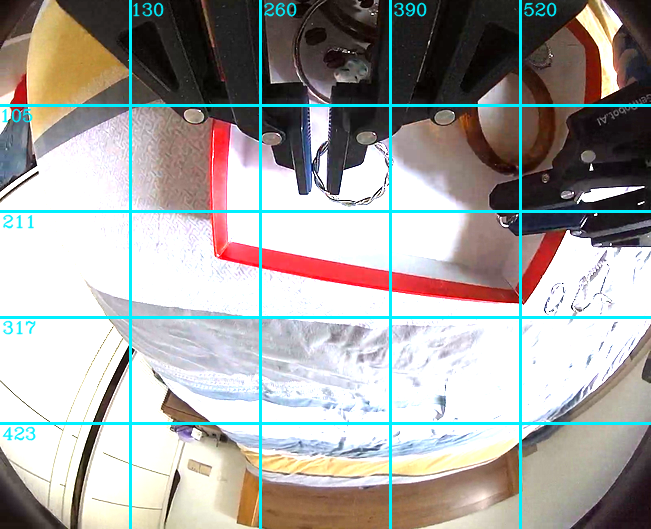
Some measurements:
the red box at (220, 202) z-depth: 11.2 cm
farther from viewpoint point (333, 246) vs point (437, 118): point (333, 246)
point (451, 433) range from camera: 51.5 cm
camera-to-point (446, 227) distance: 14.5 cm
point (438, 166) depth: 12.6 cm
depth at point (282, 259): 13.1 cm
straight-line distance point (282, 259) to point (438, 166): 10.3 cm
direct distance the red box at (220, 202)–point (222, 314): 13.7 cm
